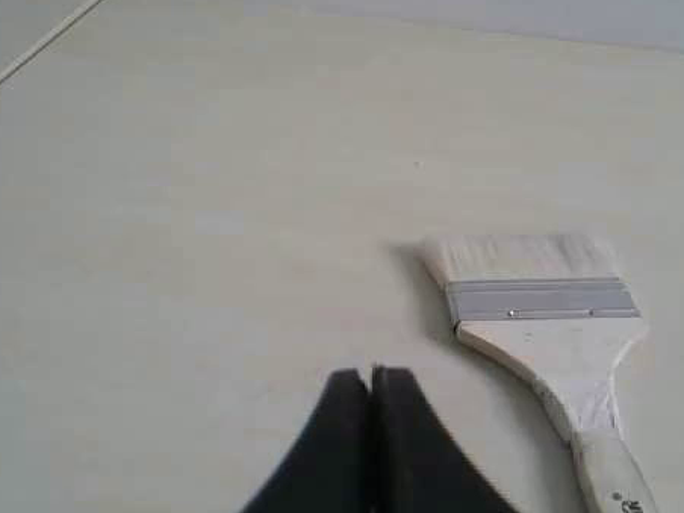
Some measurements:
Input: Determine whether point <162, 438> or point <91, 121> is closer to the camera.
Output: Point <162, 438>.
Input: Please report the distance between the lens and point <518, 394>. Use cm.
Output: 34.3 cm.
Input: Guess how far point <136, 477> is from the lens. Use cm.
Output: 30.6 cm.
